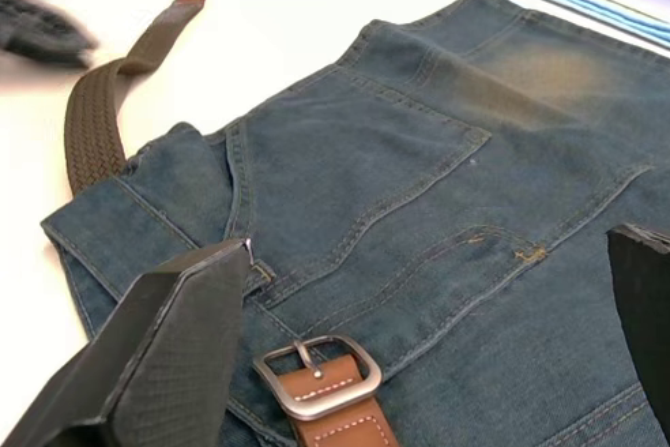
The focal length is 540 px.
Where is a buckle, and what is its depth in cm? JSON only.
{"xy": [315, 409], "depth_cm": 19.3}
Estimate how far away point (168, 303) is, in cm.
7.1
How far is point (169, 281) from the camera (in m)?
0.075
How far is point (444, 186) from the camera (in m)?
0.325
